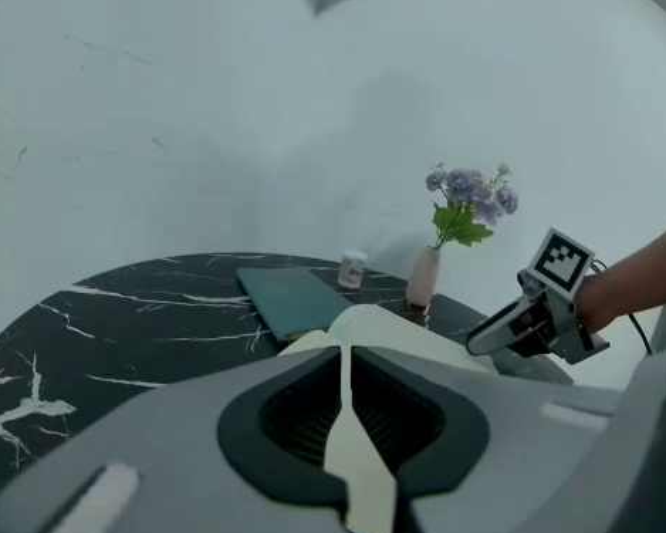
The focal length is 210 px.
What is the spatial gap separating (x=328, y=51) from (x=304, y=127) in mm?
288

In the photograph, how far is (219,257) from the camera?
48.7 cm

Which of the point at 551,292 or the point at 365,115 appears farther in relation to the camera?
the point at 365,115

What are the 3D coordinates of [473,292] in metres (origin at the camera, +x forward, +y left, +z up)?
(0.537, -0.398, -0.081)

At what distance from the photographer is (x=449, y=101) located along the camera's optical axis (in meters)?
0.439

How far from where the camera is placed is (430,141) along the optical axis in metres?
0.487

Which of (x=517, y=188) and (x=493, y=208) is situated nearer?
(x=493, y=208)

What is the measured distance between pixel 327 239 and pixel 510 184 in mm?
556

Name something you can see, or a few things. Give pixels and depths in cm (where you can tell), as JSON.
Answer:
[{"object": "pages", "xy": [385, 330]}, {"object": "dark closed book", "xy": [293, 302], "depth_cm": 33.5}]

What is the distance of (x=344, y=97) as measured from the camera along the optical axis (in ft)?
1.755

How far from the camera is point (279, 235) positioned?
709 millimetres

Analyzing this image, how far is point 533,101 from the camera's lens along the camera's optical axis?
345 mm

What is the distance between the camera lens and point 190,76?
301mm

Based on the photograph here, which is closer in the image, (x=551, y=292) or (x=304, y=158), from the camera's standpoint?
(x=551, y=292)

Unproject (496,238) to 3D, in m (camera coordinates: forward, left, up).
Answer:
(0.486, -0.446, 0.070)

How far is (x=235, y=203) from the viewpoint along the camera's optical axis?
567 mm

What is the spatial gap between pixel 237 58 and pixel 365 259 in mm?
586

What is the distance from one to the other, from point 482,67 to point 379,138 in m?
0.390
